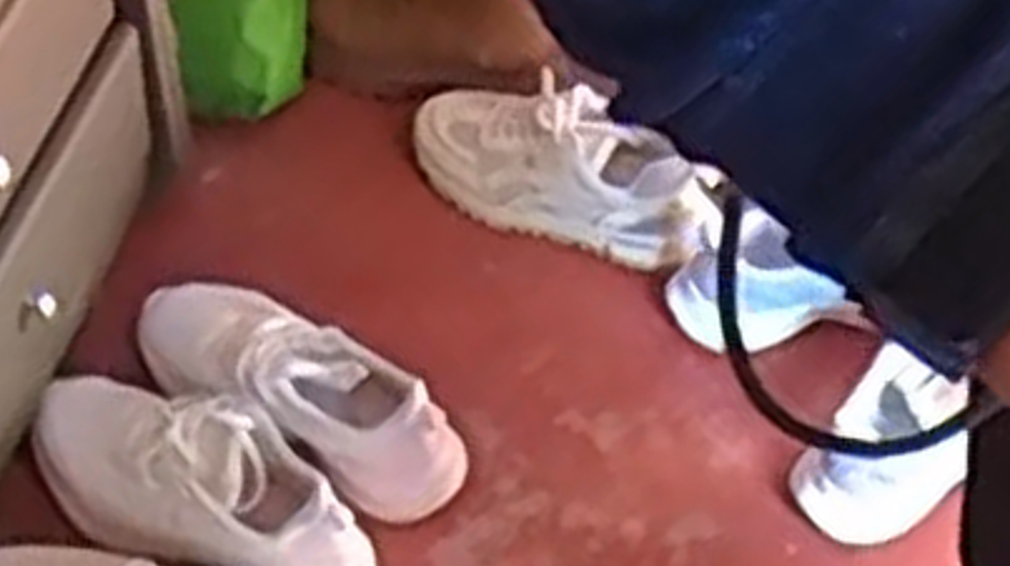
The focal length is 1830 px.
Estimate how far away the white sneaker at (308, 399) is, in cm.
127.5
